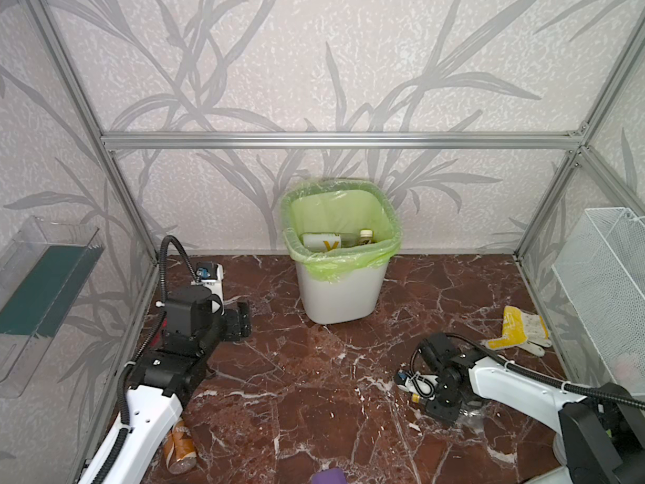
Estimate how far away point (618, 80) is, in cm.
85.3
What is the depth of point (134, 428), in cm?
46.5
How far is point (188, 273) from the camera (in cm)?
119.5
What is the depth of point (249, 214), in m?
1.173
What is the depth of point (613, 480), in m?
0.436
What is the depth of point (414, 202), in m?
1.151
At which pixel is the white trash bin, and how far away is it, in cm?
(322, 301), 97.7 cm
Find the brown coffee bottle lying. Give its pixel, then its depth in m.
(182, 448), 0.807 m
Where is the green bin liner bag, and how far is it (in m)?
(347, 208), 1.008 m
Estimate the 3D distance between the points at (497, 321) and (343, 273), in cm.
51.8
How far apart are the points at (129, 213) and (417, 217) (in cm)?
85.3
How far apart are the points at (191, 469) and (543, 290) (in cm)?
108.7
